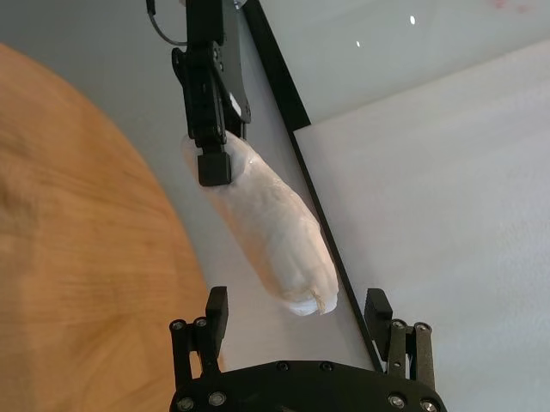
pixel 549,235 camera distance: 53.0 cm
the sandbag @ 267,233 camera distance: 18.5 cm
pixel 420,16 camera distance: 78.9 cm
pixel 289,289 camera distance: 17.2 cm
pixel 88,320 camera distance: 31.2 cm
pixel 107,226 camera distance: 39.6 cm
